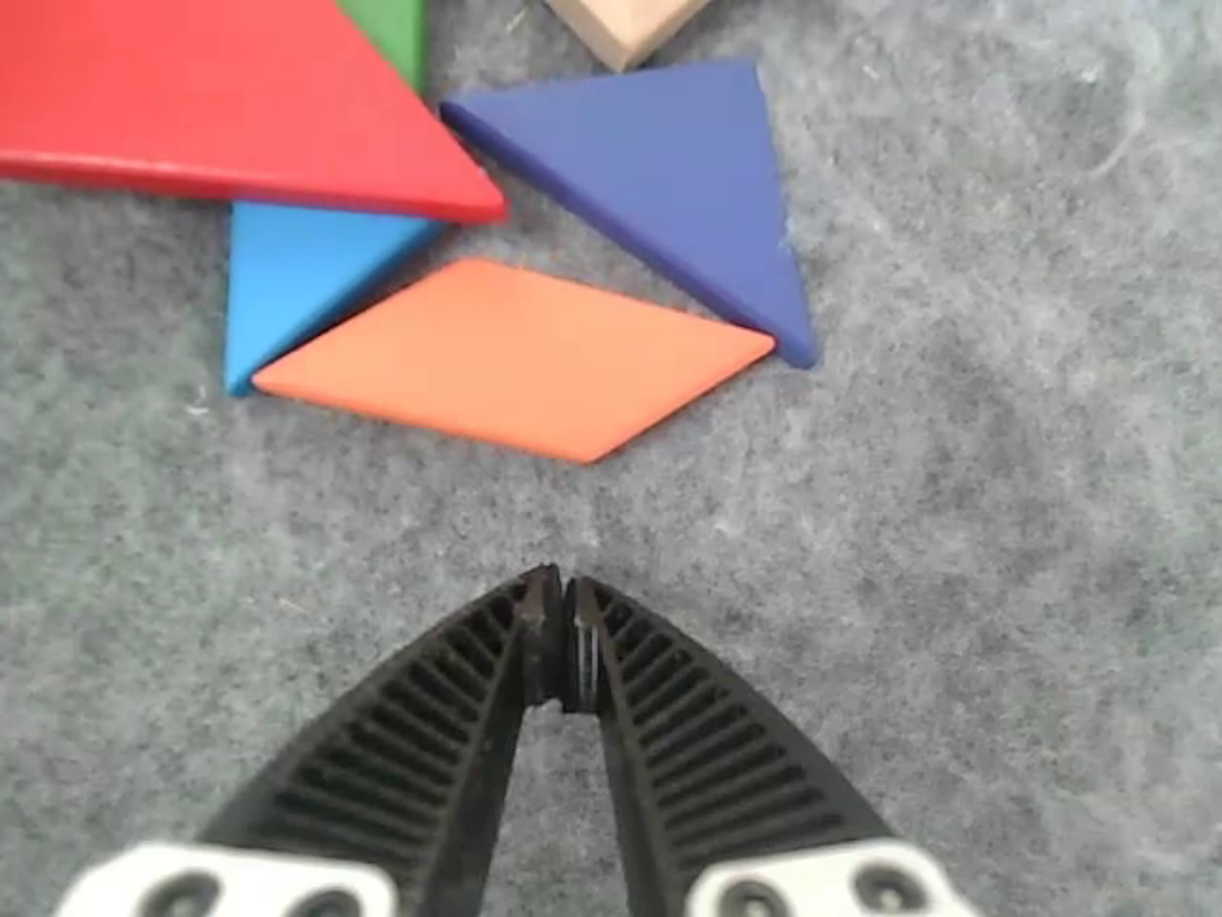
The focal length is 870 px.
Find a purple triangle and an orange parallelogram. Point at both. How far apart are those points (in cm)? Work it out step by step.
Purple triangle: pixel (659, 172), depth ≈ 13.4 cm
Orange parallelogram: pixel (506, 362), depth ≈ 12.8 cm
Offset in the image plane ≈ 3.7 cm
Depth offset = 13.4 - 12.8 = 0.6 cm
Distance = sqrt(offset in the image plane^2 + depth offset^2) = sqrt(3.7^2 + 0.6^2) = 3.7 cm
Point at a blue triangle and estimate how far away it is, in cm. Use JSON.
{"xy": [296, 268], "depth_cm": 12.4}
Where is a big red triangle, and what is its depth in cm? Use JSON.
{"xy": [212, 106], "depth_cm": 11.7}
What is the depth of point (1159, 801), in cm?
15.4
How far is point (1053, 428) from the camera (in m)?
0.154
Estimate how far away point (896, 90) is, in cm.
15.1
